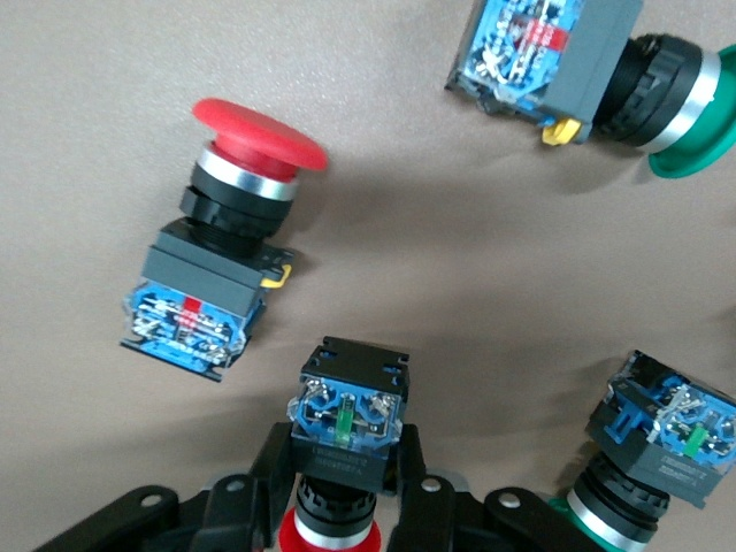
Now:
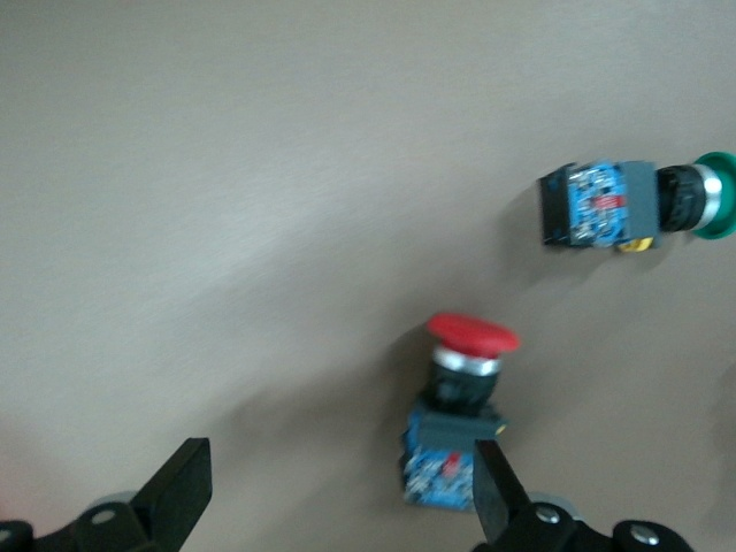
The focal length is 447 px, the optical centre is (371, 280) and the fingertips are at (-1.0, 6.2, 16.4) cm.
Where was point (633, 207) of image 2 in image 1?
[573, 56]
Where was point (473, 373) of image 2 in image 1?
[246, 189]
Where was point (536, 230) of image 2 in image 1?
[444, 59]
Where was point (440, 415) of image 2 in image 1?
[182, 242]
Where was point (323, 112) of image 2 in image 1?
out of view
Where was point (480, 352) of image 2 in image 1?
[262, 163]
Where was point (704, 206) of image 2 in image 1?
[675, 114]
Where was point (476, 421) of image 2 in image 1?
[236, 262]
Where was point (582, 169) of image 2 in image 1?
out of view
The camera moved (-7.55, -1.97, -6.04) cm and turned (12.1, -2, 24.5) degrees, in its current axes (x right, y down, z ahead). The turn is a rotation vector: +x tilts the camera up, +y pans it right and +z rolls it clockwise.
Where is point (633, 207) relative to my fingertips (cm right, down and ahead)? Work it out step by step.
Same point in image 1: (573, 56)
Lens distortion: small
Without the rotation = (573, 56) rotated by (-12.1, 2, -24.5) degrees = (488, 100)
Disparity in x = 488 - 633 = -145 px
Pixels from centre = 488 - 371 = 117 px
Depth = (focal length · move right - pixels from centre · move ahead) / disparity = (447 · (-7.55) - 117 · (-6.04)) / (-145) = (-3374.85 - (-706.68)) / (-145) = -2668.17 / (-145) = 18.4 cm
Right of the camera = (x - centre x) · depth / focal length = (633 - 371) · 18.4 / 447 = 10.8 cm
Down from the camera = (y - centre y) · depth / focal length = (207 - 280) · 18.4 / 447 = -3.0 cm
Offset = (right, down, depth) - fingertips = (10.8, -3.0, 18.4) - (-1.0, 6.2, 16.4) = (11.8, -9.2, 2.0) cm
If I closed now, would that point be between the fingertips? no
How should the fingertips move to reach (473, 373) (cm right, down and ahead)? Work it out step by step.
Same point in image 1: (246, 189)
Lens distortion: small
Without the rotation = (246, 189) rotated by (-12.1, 2, -24.5) degrees = (257, 338)
Disparity in x = 257 - 473 = -216 px
Pixels from centre = 257 - 371 = -114 px
Depth = (focal length · move right - pixels from centre · move ahead) / disparity = (447 · (-7.55) - (-114) · (-6.04)) / (-216) = (-3374.85 - 688.56) / (-216) = -4063.41 / (-216) = 18.8 cm
Right of the camera = (x - centre x) · depth / focal length = (473 - 371) · 18.8 / 447 = 4.3 cm
Down from the camera = (y - centre y) · depth / focal length = (373 - 280) · 18.8 / 447 = 3.9 cm
Offset = (right, down, depth) - fingertips = (4.3, 3.9, 18.8) - (-1.0, 6.2, 16.4) = (5.3, -2.3, 2.4) cm
If I closed now, would that point be between the fingertips? no
